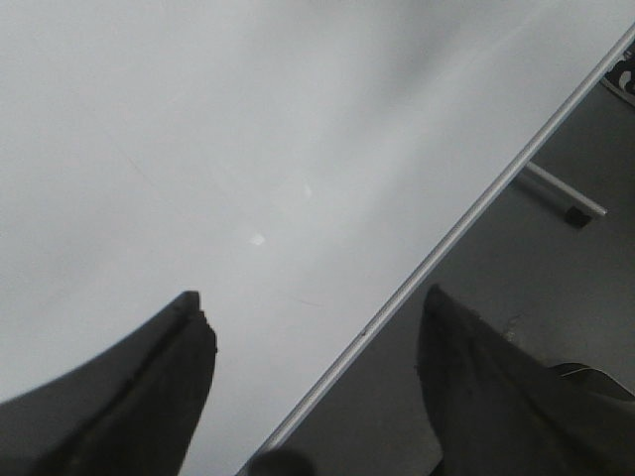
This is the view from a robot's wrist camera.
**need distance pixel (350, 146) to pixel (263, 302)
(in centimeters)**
Close to 13.3 centimeters.

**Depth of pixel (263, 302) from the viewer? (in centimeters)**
Depth: 35.8 centimeters.

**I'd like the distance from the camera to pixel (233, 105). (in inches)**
11.7 inches from the camera.

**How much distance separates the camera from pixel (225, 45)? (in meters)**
0.284 meters from the camera.

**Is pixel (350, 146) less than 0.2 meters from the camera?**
no

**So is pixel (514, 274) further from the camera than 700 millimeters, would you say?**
yes

